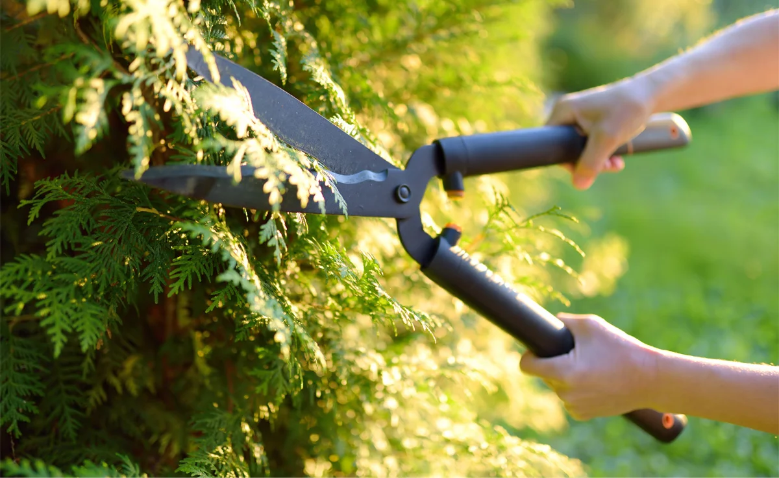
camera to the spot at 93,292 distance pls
Approximately 0.660 metres.
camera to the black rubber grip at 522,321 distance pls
Approximately 0.784 metres.
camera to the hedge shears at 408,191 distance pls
Approximately 0.761 metres.
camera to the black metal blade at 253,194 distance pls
Approximately 0.626 metres.
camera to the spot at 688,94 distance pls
Approximately 0.982 metres.
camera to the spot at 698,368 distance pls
Approximately 0.769 metres.
